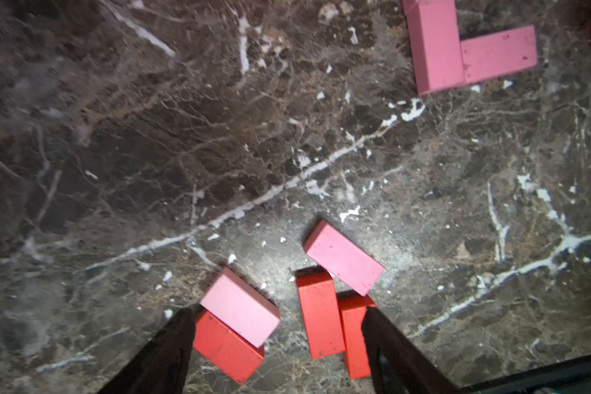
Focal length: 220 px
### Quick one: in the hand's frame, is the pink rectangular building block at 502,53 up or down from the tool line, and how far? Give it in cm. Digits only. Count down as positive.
-10.1

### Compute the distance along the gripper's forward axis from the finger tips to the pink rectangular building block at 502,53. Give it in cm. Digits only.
13.8

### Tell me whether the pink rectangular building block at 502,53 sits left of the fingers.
No.

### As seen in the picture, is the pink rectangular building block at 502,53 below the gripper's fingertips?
No.

